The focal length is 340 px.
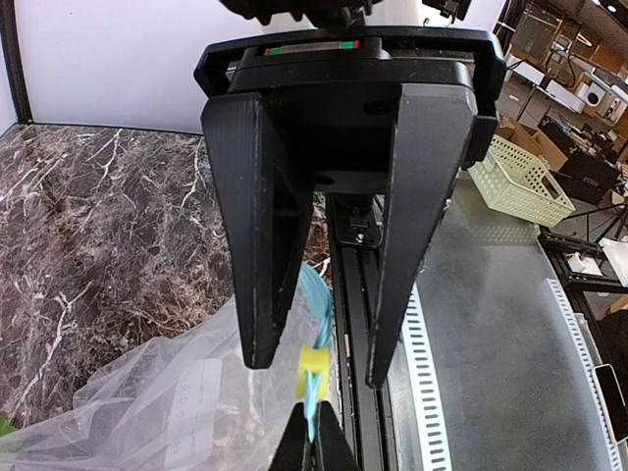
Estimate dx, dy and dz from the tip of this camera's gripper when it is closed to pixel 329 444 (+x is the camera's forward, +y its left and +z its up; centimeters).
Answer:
(-2.5, -0.3, 0.6)

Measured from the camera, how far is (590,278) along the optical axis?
55.6 cm

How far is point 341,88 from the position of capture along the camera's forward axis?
0.084 meters

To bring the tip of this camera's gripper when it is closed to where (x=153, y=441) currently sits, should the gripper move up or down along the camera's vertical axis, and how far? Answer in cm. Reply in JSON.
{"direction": "down", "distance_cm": 14.3}

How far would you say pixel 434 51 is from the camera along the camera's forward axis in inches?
3.33

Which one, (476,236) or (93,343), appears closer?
(93,343)

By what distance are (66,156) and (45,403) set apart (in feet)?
1.439

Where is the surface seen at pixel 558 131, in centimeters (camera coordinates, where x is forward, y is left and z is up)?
(260.8, -254.6, 105.5)

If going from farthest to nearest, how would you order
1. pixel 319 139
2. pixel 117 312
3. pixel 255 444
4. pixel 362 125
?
pixel 117 312 > pixel 255 444 > pixel 319 139 > pixel 362 125

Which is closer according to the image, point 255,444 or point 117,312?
point 255,444

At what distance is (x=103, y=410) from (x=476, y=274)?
559 millimetres

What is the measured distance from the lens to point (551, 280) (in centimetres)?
55.2

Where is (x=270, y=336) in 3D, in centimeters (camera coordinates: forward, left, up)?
(9.9, 1.1, -3.0)

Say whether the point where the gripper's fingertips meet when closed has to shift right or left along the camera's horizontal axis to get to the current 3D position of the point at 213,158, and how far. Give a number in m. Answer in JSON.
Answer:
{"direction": "left", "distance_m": 0.029}

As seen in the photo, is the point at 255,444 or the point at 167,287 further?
the point at 167,287

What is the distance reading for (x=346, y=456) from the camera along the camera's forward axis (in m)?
0.063

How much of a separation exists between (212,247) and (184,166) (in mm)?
187

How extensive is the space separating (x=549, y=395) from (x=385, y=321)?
506mm

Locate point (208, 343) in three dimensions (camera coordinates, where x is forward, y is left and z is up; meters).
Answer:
(0.346, 0.106, -0.117)

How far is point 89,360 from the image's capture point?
296 millimetres

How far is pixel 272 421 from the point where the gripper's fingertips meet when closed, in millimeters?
255

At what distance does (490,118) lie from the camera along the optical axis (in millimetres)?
89

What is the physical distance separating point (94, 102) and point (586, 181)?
3.831 m

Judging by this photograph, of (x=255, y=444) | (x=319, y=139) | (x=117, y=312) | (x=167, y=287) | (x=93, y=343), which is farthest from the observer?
(x=167, y=287)

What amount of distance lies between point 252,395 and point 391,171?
0.310 metres

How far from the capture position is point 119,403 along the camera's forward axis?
0.275 metres

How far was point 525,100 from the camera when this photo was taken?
3.455 m
